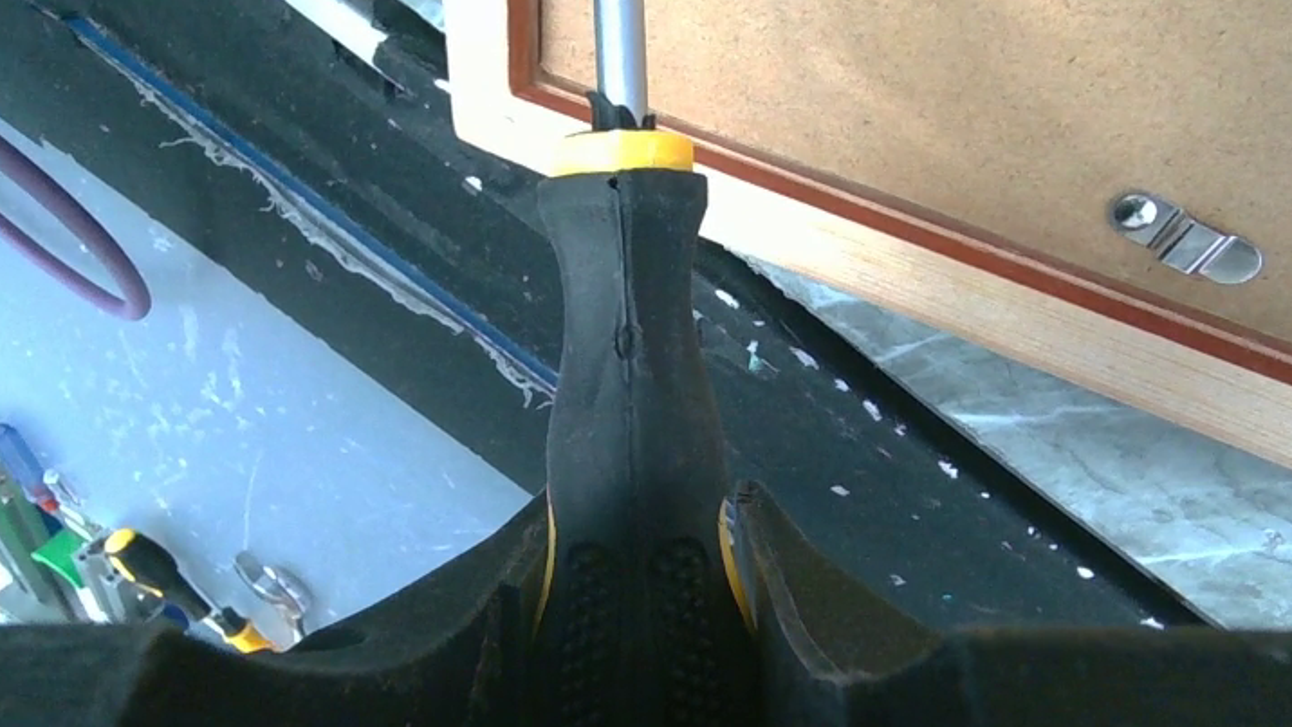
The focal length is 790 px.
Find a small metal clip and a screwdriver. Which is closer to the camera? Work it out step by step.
Small metal clip: pixel (1152, 222), depth: about 12.9 cm
Screwdriver: pixel (143, 561), depth: about 49.1 cm
Compare the depths: 12.9 < 49.1
Closer: small metal clip
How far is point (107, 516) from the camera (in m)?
0.52
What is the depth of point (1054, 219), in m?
0.14
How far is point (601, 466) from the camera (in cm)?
10.0
